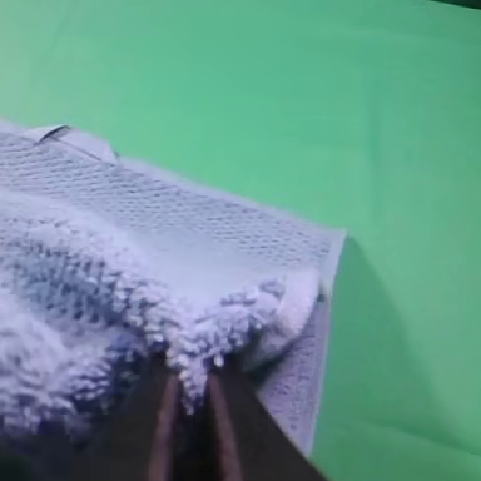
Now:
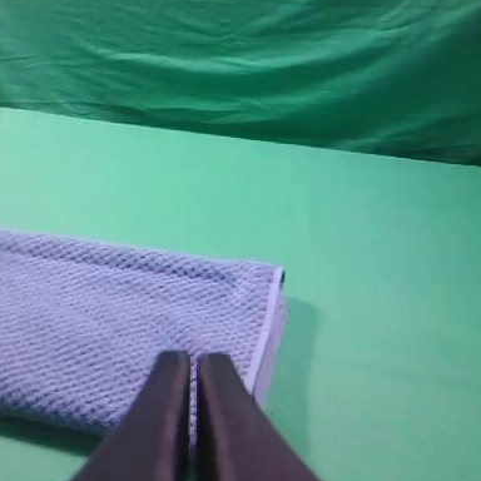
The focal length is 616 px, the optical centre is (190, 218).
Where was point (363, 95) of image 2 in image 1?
out of view
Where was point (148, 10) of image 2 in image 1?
out of view
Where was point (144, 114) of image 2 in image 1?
out of view
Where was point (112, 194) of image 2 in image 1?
[61, 88]
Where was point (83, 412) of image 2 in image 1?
out of view
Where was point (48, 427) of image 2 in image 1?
out of view
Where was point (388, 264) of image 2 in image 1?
out of view
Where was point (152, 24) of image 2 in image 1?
out of view
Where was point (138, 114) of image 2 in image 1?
out of view
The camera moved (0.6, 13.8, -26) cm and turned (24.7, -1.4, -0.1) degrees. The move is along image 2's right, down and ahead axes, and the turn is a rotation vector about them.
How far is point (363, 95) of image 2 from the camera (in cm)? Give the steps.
Same point in image 1: out of view, so can't triangulate
Depth: about 79.0 cm
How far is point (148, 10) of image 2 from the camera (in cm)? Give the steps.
Same point in image 1: out of view, so can't triangulate
Depth: about 82.4 cm
